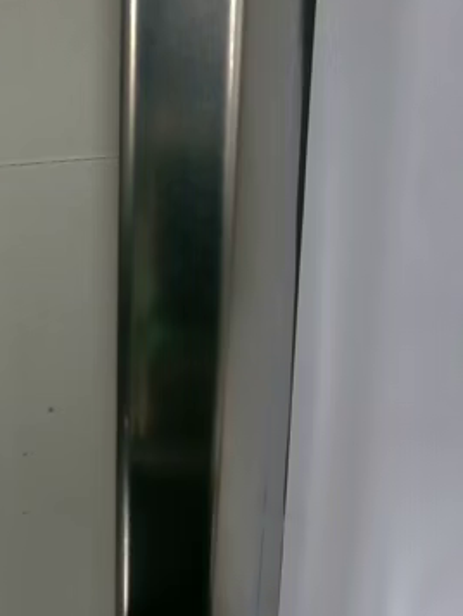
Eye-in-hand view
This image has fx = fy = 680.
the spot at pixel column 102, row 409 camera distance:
10.5 cm
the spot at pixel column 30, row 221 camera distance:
10.1 cm
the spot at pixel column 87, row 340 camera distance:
10.3 cm
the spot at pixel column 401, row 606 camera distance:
10.2 cm
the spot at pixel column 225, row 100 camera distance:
7.4 cm
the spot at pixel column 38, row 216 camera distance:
10.1 cm
